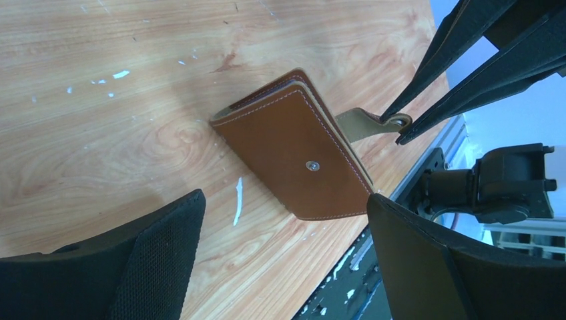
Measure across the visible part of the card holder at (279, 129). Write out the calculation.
Actual span ≈ 9.7 cm
Edge pixels: (230, 106), (368, 174)
Apparent span = √((368 - 230)² + (174 - 106)²) = 154 px
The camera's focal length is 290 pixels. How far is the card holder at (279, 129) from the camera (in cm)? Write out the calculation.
Depth = focal length · actual span / apparent span = 290 · 9.7 / 154 = 18.3 cm
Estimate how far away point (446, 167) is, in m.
0.496
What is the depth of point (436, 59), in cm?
12.6
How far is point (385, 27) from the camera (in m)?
0.395
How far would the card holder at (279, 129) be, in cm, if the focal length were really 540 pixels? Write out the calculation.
Depth = focal length · actual span / apparent span = 540 · 9.7 / 154 = 34.0 cm
